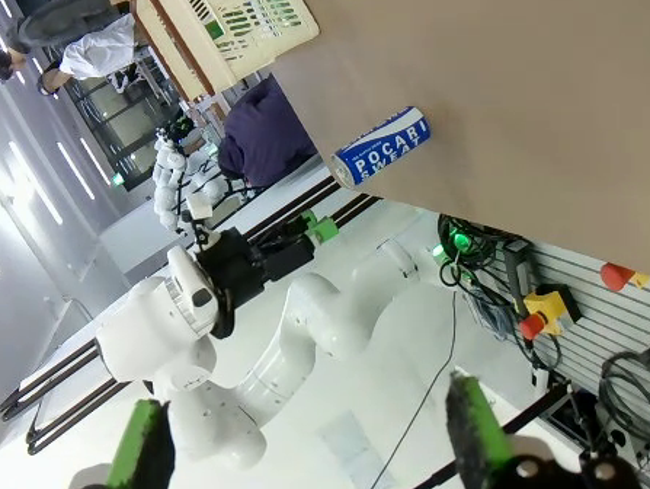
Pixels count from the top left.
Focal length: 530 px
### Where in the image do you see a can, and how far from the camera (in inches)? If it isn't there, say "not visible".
[383, 147], 26.2 inches

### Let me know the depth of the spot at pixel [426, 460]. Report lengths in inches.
53.4 inches

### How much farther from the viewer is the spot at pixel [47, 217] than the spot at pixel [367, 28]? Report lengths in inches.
157.2 inches

